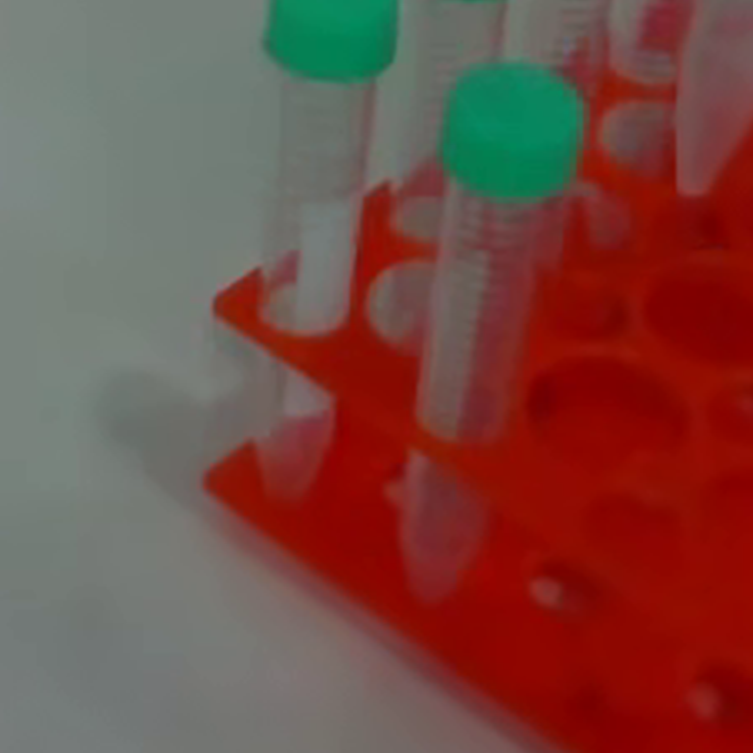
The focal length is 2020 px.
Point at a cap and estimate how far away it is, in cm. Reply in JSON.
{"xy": [331, 1], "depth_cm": 30.6}
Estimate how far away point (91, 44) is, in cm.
48.9
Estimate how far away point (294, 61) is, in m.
0.310
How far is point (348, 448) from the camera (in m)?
0.380
